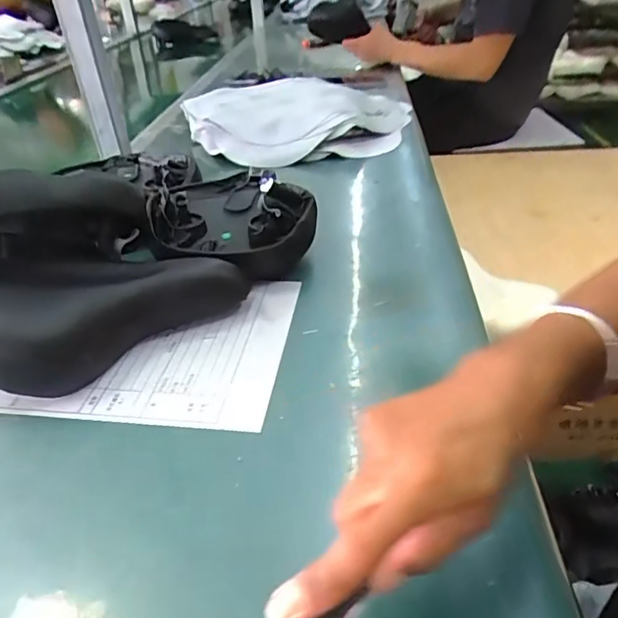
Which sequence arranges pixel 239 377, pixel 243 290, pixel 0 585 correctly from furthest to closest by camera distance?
pixel 243 290
pixel 239 377
pixel 0 585

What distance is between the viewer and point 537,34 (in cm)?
137.4

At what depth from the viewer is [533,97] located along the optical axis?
1.579 m

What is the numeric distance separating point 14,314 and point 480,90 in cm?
126.9

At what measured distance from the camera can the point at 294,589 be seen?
0.696ft

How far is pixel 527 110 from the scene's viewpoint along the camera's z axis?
158.4cm

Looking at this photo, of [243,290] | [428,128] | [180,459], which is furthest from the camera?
[428,128]

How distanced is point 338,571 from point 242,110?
0.812 metres

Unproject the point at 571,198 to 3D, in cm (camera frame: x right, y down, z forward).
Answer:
(67.5, -28.5, 135.8)

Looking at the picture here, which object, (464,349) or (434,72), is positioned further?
(434,72)

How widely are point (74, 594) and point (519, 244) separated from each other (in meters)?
1.226

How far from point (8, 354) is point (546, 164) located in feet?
4.431

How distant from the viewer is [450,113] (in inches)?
51.21

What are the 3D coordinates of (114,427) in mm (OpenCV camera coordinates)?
(-148, 91, 404)

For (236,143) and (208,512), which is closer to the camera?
(208,512)

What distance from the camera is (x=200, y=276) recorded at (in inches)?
19.38

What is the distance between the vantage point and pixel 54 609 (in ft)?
0.947

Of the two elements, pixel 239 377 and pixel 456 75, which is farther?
pixel 456 75

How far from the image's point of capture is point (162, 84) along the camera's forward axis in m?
2.322

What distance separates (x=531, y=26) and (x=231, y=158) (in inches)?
38.14

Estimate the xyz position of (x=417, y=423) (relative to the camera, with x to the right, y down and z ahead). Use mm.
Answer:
(49, 52, 241)

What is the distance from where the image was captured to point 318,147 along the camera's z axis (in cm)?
87.7

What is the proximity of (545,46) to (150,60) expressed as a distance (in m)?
1.424
